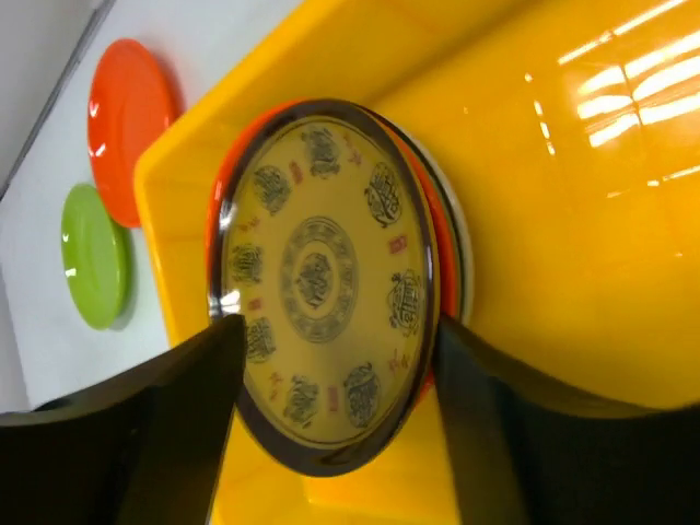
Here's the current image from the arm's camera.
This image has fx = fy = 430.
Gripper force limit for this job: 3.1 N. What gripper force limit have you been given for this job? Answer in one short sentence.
My gripper force limit for this job is 3.1 N.

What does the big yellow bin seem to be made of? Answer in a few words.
Smooth, shiny plastic

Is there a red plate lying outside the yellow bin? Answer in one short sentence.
Yes, a red plate is lying outside the bin.

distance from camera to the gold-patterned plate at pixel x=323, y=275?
18.0 cm

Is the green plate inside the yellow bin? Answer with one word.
No

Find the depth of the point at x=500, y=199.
17.7 cm

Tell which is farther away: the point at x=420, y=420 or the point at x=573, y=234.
the point at x=420, y=420

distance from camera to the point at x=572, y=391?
8.0 cm

